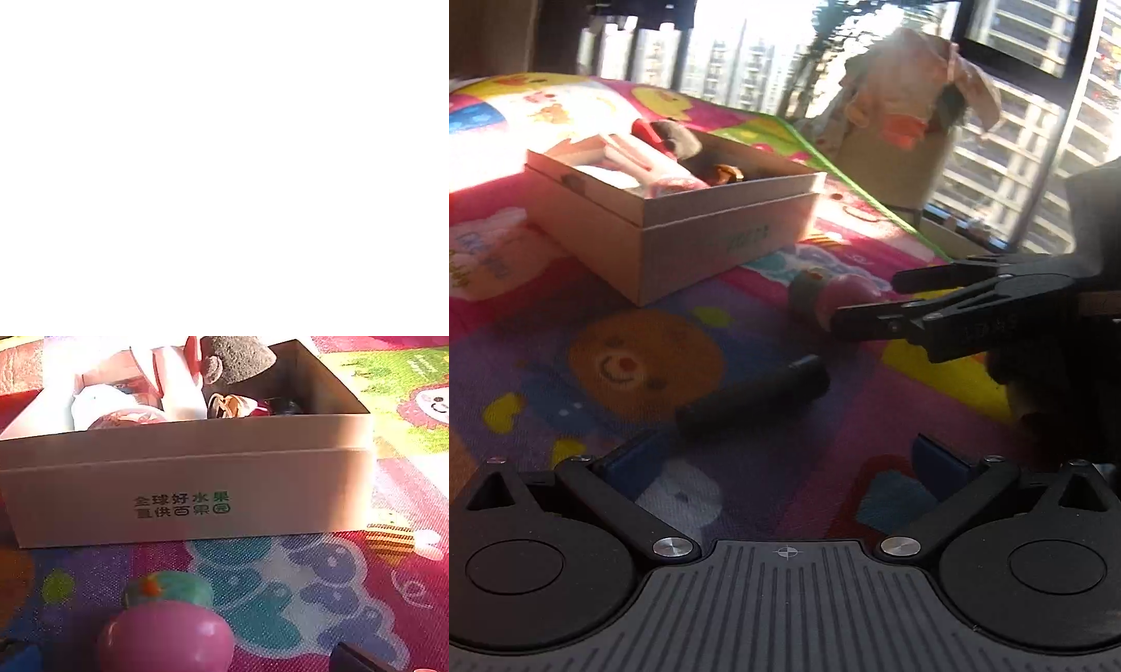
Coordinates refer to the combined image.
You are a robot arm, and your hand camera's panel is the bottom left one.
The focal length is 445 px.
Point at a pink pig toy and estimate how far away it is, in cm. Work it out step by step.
Pixel: (165, 657)
Edges: (100, 657), (230, 666)
Apparent size = √((230 − 100)² + (666 − 657)²) = 130 px
True size ≈ 4.5 cm
Depth = focal length × true size / apparent size = 445 × 4.5 / 130 = 15.4 cm
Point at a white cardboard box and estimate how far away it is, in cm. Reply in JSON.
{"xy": [186, 488], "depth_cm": 22.2}
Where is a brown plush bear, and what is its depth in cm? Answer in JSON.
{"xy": [236, 358], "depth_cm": 30.0}
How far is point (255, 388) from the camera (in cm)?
30.3
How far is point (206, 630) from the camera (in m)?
0.15
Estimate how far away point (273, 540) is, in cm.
23.8
